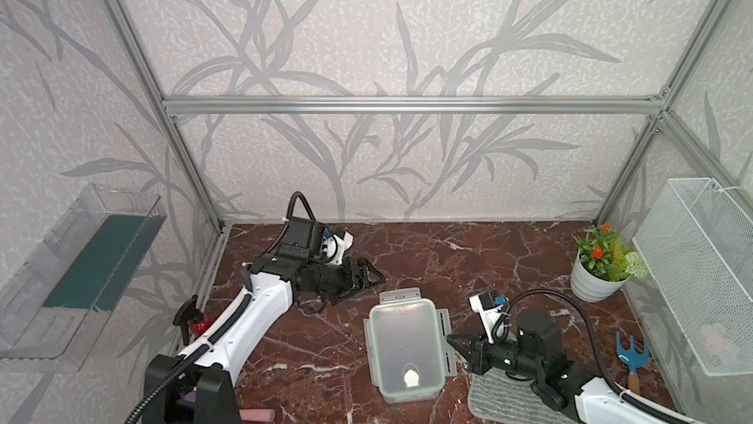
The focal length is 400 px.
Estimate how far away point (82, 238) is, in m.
0.740
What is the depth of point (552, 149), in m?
1.085
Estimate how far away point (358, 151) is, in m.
1.085
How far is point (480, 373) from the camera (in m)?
0.723
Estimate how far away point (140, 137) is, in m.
0.916
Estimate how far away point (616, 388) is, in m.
0.578
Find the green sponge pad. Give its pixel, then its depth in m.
(102, 276), 0.638 m
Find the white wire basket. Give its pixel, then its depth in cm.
(749, 307), 62.1 cm
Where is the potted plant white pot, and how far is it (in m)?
(585, 286), 0.990 m
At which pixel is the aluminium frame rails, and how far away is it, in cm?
(659, 105), 95.2 cm
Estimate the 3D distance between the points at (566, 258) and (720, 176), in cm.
41.2
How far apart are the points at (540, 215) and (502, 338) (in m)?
0.662
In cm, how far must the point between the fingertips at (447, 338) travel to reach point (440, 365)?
5.8
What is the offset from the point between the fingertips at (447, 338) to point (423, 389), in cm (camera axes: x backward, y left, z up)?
-1.2, 4.8, -10.8
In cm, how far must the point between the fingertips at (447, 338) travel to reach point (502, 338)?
12.2
